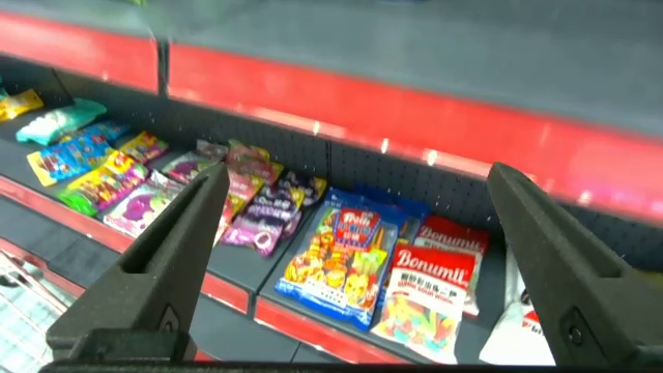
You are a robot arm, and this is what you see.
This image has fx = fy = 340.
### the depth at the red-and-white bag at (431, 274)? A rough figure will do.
~54 cm

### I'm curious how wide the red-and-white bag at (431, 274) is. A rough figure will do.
~11 cm

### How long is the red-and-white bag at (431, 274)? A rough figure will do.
~16 cm

